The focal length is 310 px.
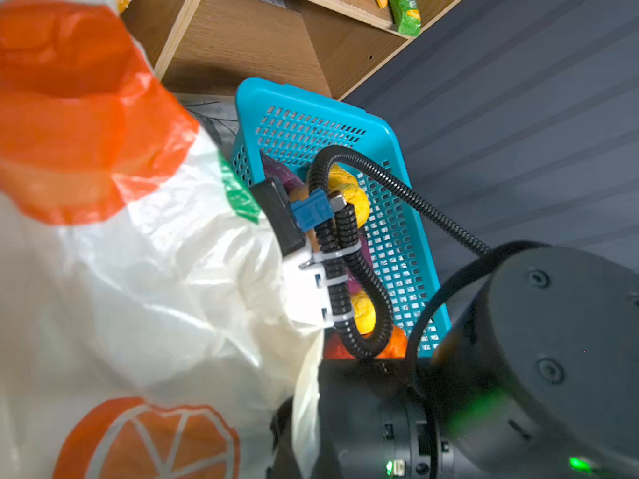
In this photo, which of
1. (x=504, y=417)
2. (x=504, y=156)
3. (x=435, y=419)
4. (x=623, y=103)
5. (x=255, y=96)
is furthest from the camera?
(x=504, y=156)

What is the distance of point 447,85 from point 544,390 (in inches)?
20.38

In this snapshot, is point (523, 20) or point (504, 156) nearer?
point (523, 20)

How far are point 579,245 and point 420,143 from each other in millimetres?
276

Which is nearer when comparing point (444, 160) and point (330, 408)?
point (330, 408)

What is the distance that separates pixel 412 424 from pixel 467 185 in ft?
1.575

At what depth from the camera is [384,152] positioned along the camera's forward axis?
453 mm

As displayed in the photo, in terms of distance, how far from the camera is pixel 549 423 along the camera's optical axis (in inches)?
3.31

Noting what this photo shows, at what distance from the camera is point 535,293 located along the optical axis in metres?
0.105

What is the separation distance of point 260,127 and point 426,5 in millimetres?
270

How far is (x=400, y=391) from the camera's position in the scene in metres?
0.146

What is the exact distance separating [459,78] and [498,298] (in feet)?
1.612

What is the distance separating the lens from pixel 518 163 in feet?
1.602

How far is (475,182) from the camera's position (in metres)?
0.531

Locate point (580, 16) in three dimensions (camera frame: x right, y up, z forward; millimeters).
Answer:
(317, 254, 402)

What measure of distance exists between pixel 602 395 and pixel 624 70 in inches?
18.89

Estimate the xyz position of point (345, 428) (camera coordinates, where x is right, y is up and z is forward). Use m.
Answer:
(0.011, -0.077, 0.137)

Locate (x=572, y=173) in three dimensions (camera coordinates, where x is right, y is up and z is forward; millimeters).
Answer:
(350, 86, 456)

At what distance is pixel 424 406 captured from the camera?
0.140 metres

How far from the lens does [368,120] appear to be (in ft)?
1.365

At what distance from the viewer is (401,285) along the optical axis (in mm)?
448

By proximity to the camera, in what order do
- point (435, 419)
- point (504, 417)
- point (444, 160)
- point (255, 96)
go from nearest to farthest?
1. point (504, 417)
2. point (435, 419)
3. point (255, 96)
4. point (444, 160)

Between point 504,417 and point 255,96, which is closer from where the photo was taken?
point 504,417
